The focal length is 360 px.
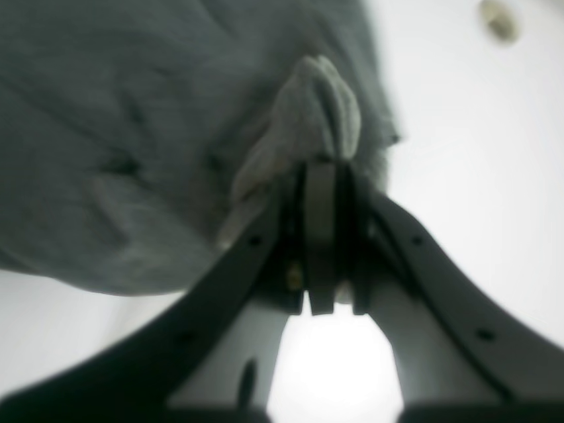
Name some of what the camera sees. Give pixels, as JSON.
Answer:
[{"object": "cloth", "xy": [316, 109]}]

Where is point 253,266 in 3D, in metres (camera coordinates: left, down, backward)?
(0.006, 0.012, -0.079)

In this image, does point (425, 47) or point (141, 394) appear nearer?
point (141, 394)

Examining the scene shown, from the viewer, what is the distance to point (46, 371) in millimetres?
252

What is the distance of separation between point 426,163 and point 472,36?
0.574ft

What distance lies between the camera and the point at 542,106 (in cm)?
40.2

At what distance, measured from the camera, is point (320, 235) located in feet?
0.312

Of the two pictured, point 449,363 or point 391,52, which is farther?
point 391,52

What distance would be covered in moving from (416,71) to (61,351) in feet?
1.234

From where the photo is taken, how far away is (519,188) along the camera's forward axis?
0.372 m

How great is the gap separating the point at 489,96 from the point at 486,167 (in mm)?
84

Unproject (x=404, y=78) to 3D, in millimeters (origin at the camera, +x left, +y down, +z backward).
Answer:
(-124, -135, -350)

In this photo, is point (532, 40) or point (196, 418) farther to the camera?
point (532, 40)

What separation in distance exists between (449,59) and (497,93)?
2.85 inches

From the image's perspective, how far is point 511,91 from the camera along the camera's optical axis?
1.277ft

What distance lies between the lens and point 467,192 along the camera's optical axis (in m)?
0.351

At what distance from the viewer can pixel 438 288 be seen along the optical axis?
0.065 metres

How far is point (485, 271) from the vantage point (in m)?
0.344
